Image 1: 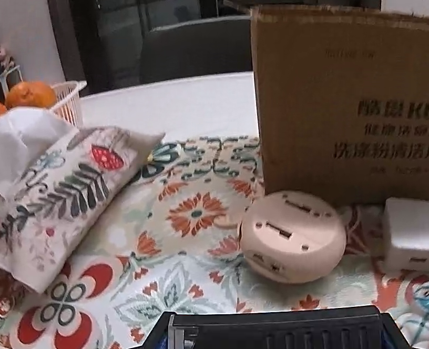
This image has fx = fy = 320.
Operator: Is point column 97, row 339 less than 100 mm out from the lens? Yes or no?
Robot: No
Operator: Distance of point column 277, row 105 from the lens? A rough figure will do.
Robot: 205 mm
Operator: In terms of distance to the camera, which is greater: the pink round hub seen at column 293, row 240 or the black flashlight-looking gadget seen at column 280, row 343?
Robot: The pink round hub
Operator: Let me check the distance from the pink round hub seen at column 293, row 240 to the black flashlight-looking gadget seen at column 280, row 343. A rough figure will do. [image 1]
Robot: 105 mm
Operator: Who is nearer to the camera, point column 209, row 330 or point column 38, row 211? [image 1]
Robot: Point column 209, row 330
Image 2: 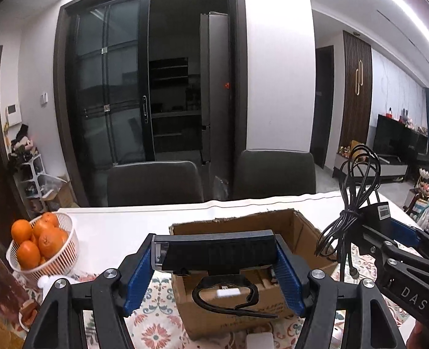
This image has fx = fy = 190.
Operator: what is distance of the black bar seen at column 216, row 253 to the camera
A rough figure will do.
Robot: 90 mm
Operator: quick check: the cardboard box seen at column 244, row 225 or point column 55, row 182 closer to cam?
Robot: The cardboard box seen at column 244, row 225
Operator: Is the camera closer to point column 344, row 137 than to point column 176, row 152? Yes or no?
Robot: Yes
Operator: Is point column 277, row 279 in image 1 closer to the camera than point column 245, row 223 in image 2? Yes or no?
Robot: Yes
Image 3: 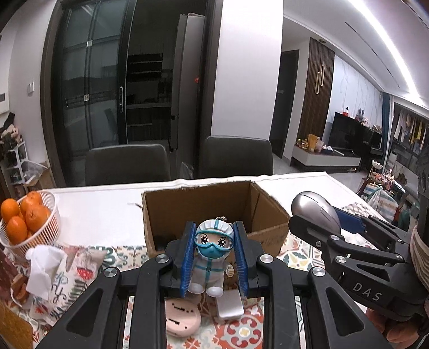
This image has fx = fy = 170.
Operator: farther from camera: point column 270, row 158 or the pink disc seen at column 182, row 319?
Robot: Point column 270, row 158
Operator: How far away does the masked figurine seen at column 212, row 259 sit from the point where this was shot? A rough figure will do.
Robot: 98 mm
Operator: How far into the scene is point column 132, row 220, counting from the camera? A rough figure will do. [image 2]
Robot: 530 mm
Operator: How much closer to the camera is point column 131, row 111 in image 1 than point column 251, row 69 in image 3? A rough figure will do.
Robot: 703 mm
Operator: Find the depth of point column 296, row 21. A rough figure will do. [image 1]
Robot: 174 mm
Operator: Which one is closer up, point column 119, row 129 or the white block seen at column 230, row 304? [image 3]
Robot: The white block seen at column 230, row 304
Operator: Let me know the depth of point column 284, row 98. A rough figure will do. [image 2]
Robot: 1280 mm
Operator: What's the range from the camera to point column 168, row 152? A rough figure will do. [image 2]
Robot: 3240 mm
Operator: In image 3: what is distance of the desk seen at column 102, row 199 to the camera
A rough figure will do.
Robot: 484 mm
